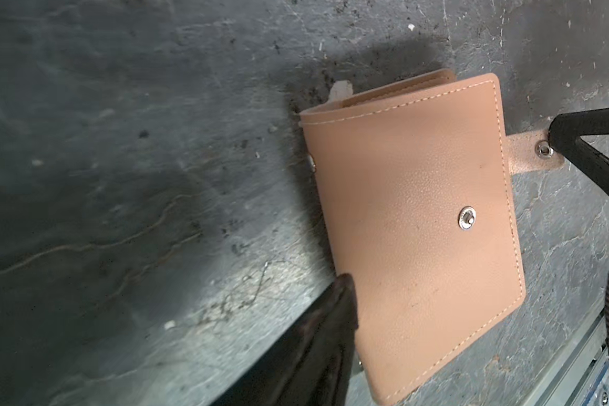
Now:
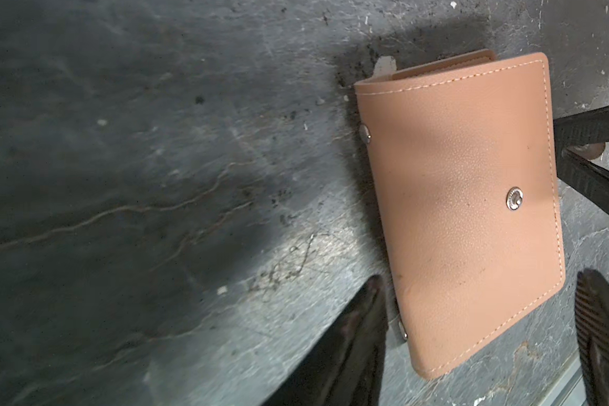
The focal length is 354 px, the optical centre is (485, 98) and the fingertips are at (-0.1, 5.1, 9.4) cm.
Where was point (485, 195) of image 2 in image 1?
[435, 216]
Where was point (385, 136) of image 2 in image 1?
[332, 164]
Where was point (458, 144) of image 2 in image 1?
[408, 167]
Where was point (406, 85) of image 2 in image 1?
[352, 112]
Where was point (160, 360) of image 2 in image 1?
[101, 401]
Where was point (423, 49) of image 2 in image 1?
[381, 72]
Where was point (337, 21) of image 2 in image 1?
[290, 49]
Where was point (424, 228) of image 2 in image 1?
[373, 253]
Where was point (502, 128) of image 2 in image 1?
[458, 147]
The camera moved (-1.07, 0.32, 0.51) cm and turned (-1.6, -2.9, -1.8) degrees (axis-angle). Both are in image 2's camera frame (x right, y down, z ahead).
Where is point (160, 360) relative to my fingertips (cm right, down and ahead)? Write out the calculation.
Same point in image 1: (101, 401)
Lens distortion: small
With the camera's turn undone = (101, 401) rotated by (1.6, 2.9, 1.8) degrees = (137, 359)
Parallax in x = 137 − 160 = -23 px
Pixels from centre = 137 − 485 = -348 px
Depth = (focal length × move right − pixels from centre × move ahead) ÷ parallax = (354 × (-1.07) − (-348) × 0.51) ÷ (-23) = (-378.78 − (-177.48)) ÷ (-23) = -201.3 ÷ (-23) = 8.8 cm
Right of the camera ≈ -8.1 cm
Down from the camera ≈ 6.1 cm
From the fingertips = (right, down, depth) − fingertips = (-8.1, 6.1, 8.8) − (-0.1, 5.1, 9.4) = (-8.0, 1.0, -0.6) cm
Between the fingers? no
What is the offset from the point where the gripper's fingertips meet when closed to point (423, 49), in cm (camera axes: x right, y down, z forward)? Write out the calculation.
Same point in image 1: (381, 72)
Lens distortion: small
With the camera's turn undone = (381, 72) rotated by (1.6, 2.9, 1.8) degrees = (401, 60)
Parallax in x = 401 − 423 = -22 px
Pixels from centre = 401 − 485 = -84 px
Depth = (focal length × move right − pixels from centre × move ahead) ÷ parallax = (354 × (-1.07) − (-84) × 0.51) ÷ (-22) = (-378.78 − (-42.84)) ÷ (-22) = -335.94 ÷ (-22) = 15.3 cm
Right of the camera = (x − centre x) × depth ÷ focal length = (423 − 485) × 15.3 ÷ 354 = -2.7 cm
Down from the camera = (y − centre y) × depth ÷ focal length = (49 − 98) × 15.3 ÷ 354 = -2.1 cm
From the fingertips = (right, down, depth) − fingertips = (-2.7, -2.1, 15.3) − (-0.1, 5.1, 9.4) = (-2.6, -7.2, 5.9) cm
Between the fingers? no
